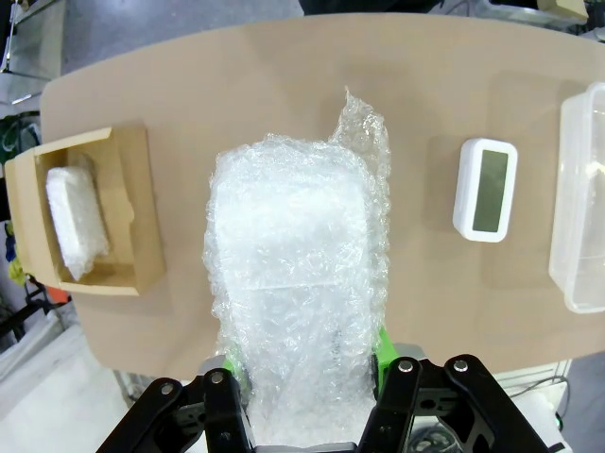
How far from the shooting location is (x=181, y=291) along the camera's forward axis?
0.546 metres

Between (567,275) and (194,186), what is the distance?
1.860ft

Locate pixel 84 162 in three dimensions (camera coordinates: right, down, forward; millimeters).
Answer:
(-374, -118, 491)

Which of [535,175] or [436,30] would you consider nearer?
[436,30]

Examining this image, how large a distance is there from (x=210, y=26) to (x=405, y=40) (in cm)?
116.2

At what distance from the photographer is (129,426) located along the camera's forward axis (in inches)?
3.13

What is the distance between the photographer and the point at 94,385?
1.498 m

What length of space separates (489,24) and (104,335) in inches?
34.48

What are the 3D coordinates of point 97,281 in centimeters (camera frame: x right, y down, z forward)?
(-33.4, 8.0, 48.0)

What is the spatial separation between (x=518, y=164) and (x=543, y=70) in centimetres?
15.8

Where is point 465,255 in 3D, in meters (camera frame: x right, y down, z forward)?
(0.241, 0.035, 0.479)

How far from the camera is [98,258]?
54.5 cm

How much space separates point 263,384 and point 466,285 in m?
0.460

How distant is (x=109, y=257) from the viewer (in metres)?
0.542

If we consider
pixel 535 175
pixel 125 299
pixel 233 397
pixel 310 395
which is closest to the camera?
pixel 233 397

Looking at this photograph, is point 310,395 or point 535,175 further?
point 535,175

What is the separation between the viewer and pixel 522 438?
66 millimetres

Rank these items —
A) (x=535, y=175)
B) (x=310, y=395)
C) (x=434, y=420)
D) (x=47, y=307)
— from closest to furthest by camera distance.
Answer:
(x=310, y=395) < (x=535, y=175) < (x=434, y=420) < (x=47, y=307)

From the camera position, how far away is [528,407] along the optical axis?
0.647 m

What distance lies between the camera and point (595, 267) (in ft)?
1.483

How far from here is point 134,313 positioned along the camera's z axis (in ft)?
1.876

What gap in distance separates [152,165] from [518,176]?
1.825 ft
